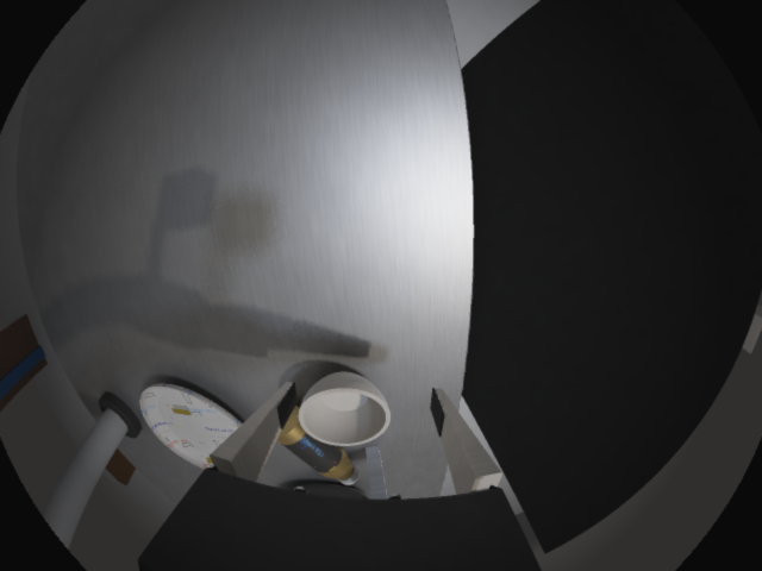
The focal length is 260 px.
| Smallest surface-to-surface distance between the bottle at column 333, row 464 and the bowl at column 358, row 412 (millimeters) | 9 |
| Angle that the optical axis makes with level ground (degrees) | 69 |
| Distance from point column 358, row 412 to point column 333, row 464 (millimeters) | 75 |
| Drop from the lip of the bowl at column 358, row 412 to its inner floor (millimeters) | 35 |
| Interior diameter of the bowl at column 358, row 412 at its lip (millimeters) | 73 |
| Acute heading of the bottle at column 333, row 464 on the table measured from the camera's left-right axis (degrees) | 65 |
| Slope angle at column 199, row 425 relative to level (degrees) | 0 |
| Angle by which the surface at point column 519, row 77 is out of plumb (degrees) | 0 |
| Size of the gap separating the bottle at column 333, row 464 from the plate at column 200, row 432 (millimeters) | 36 |
